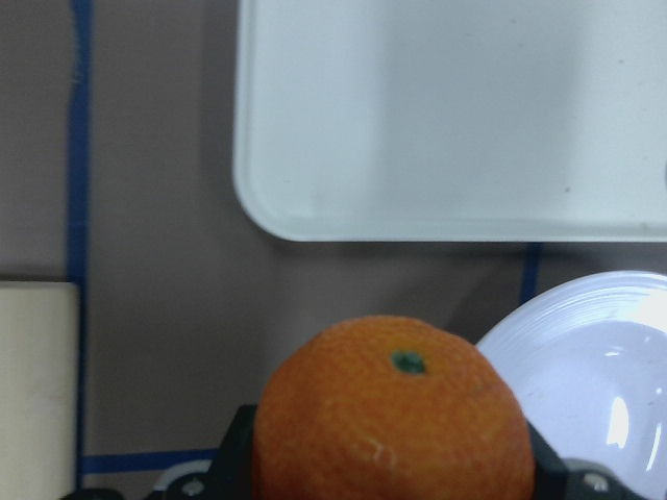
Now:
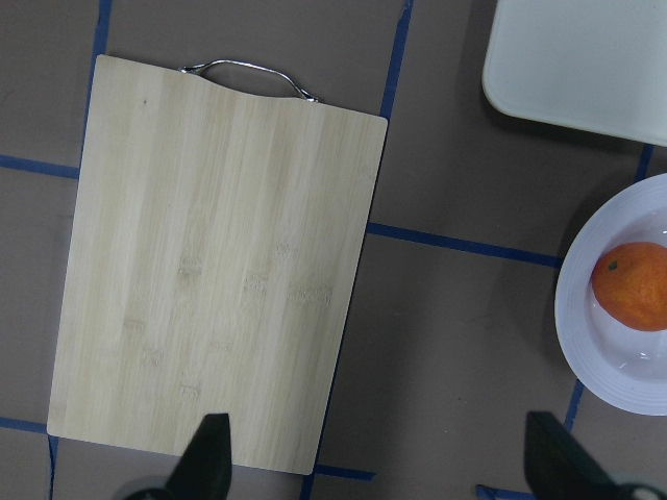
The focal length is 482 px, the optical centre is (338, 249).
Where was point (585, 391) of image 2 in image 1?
out of view
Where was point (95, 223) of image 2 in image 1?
out of view
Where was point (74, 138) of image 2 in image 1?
out of view
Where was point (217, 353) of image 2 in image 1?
out of view
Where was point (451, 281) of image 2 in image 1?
out of view
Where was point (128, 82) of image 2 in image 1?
out of view
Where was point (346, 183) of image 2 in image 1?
out of view
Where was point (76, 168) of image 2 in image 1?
out of view
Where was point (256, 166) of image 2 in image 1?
out of view
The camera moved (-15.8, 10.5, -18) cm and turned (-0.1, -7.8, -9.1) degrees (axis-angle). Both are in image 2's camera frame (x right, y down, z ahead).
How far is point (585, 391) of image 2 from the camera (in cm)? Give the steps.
In image 1: out of view, so can't triangulate
Estimated depth ≈ 46.8 cm
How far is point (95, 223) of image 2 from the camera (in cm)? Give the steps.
In image 1: out of view, so can't triangulate
Estimated depth ≈ 40.6 cm
